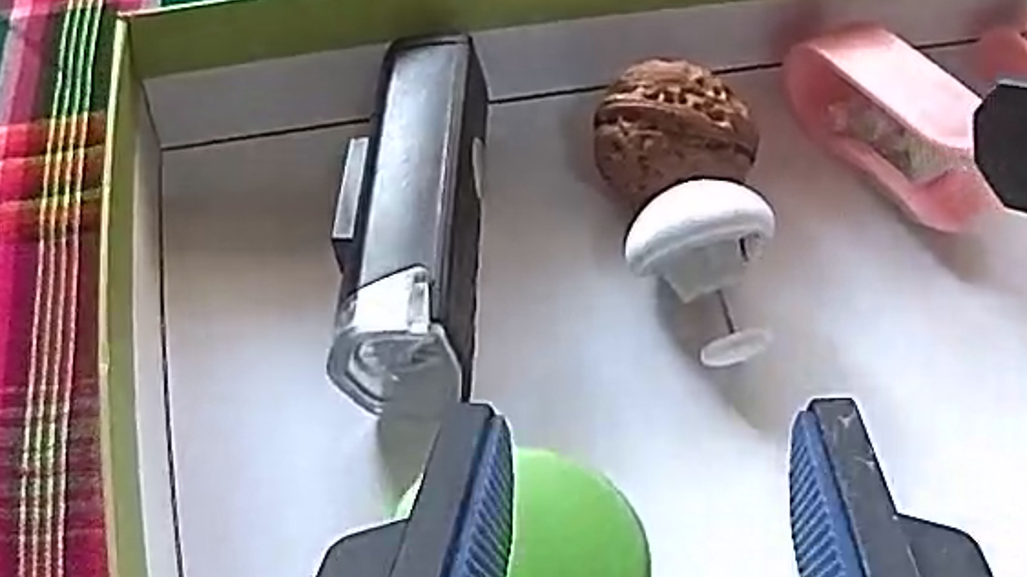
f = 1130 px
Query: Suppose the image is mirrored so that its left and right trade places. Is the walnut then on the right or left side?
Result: left
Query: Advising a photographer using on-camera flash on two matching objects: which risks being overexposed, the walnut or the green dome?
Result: the green dome
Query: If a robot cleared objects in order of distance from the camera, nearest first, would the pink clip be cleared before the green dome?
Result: no
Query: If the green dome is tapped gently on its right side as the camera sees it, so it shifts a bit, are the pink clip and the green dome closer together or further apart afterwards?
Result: further apart
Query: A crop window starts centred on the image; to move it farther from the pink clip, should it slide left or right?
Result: left
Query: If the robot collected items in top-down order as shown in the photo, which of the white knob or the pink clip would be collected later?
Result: the white knob
